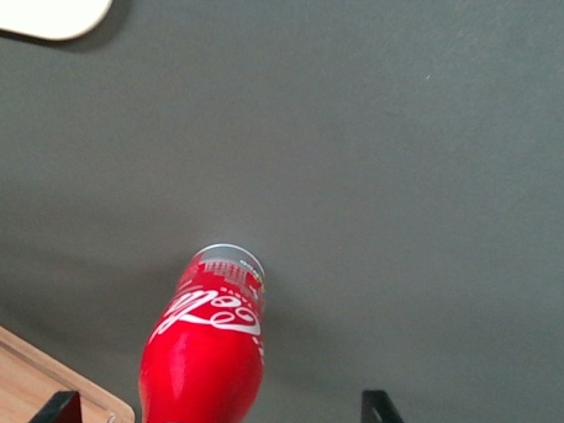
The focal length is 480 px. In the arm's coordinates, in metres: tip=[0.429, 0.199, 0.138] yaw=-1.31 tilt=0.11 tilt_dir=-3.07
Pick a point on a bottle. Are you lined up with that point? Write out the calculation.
Bottle: pixel (198, 397)
Where the gripper would land: (221, 365)
Gap right in the image ≈ -0.007 m
Gap up in the image ≈ -0.004 m
Image right, in the arm's axes = (cos(yaw), sin(yaw)) = (cos(-1.31), sin(-1.31)) = (0.258, -0.966)
Image up, in the arm's axes = (-sin(yaw), cos(yaw)) = (0.966, 0.258)
Move = gap right · image right + gap up · image up = -0.007 · (0.258, -0.966) + (-0.004) · (0.966, 0.258) = (-0.006, 0.006) m
New position = tip + move = (0.429, 0.199) + (-0.006, 0.006) = (0.423, 0.205) m
Length of the move = √((-0.006)² + 0.006²) = 0.008 m
Lined up (within 0.02 m)? 0.008 < 0.02, so yes
